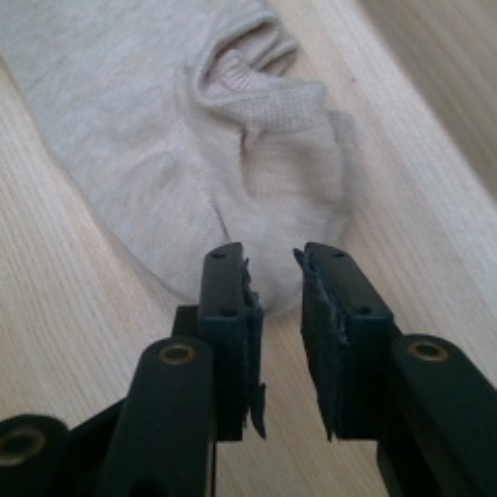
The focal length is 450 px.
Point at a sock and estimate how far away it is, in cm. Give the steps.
Location: (212, 156)
Edge pixels: (79, 192), (293, 39)
Apparent size = √((293 − 79)² + (192 − 39)²) = 263 px
Actual size ≈ 8.9 cm
Distance = focal length × actual size / apparent size = 450 × 8.9 / 263 = 15.2 cm
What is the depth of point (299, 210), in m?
0.145
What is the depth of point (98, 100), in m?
0.156
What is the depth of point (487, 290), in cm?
13.7
